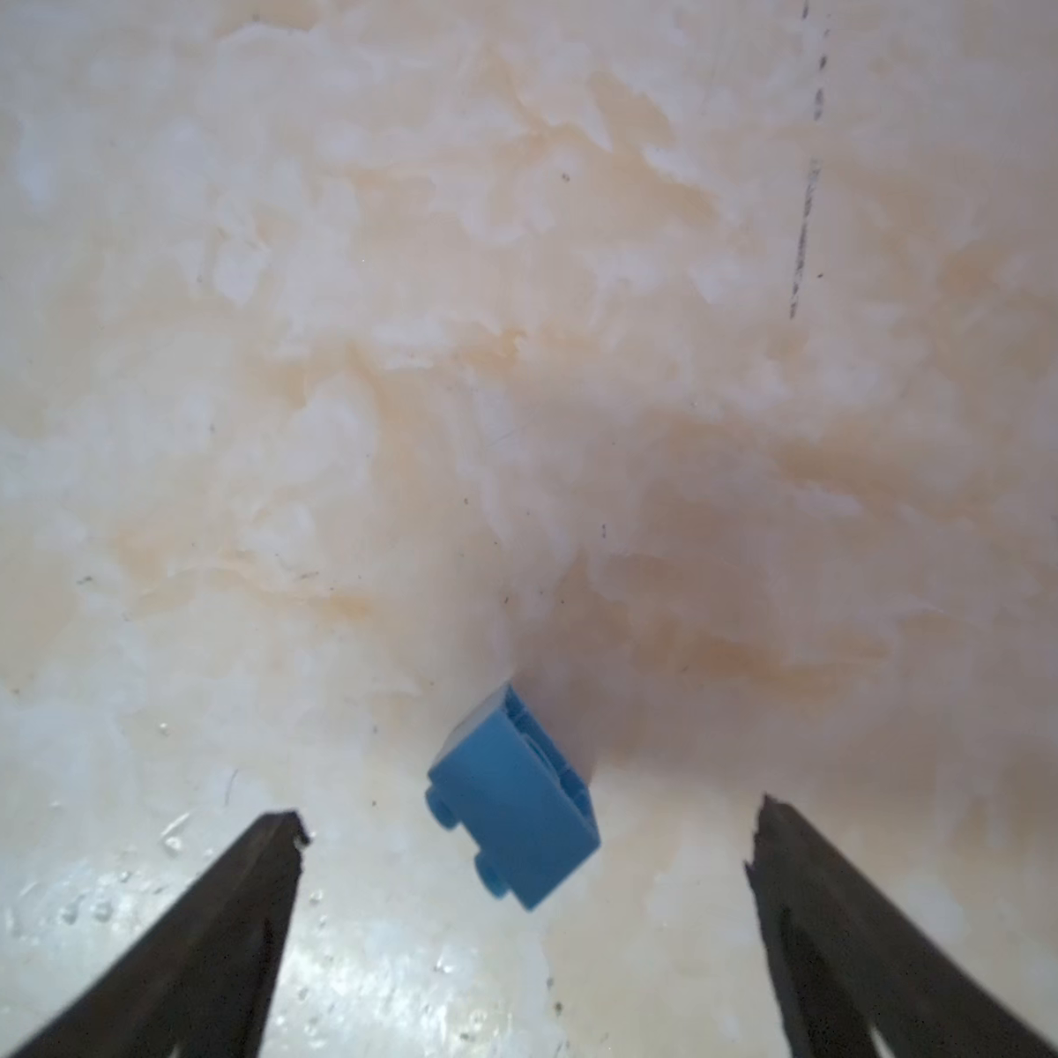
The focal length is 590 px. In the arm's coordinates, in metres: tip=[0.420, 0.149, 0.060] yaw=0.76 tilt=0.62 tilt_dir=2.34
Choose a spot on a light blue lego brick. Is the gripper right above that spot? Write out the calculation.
Light blue lego brick: pixel (504, 780)
Where the gripper would land: (523, 824)
Offset right in the picture ≈ -0.004 m
Offset up in the picture ≈ 0.007 m
Picture right, in the arm's axes = (cos(yaw), sin(yaw)) = (cos(0.76), sin(0.76)) = (0.725, 0.689)
Picture up, in the arm's axes = (-sin(yaw), cos(yaw)) = (-0.689, 0.725)
Move = offset right · picture right + offset up · picture up = -0.004 · (0.725, 0.689) + 0.007 · (-0.689, 0.725) = (-0.008, 0.002) m
Goal = tip + move = (0.420, 0.149) + (-0.008, 0.002) = (0.412, 0.151) m
Distance to move = √((-0.008)² + 0.002²) = 0.008 m
Lined up (within 0.02 m)? 0.008 < 0.02, so yes
